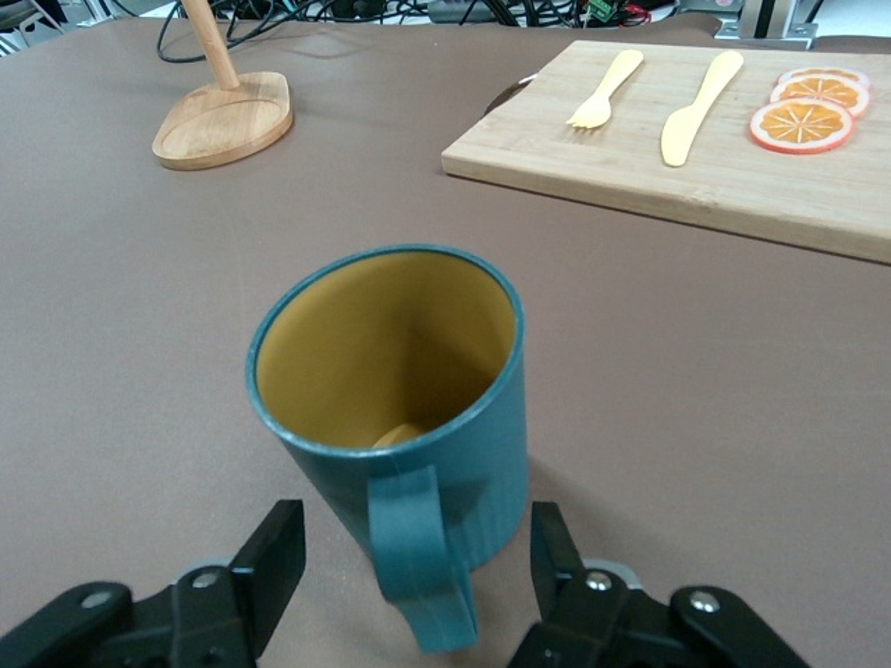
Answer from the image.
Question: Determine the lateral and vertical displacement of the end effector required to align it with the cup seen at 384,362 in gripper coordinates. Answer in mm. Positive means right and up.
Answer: -16, 48

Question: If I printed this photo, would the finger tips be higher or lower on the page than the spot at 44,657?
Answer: higher

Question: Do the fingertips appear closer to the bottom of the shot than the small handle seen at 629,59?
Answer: yes

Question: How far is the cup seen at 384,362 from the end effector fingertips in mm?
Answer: 77

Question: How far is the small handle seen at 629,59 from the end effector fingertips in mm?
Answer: 447

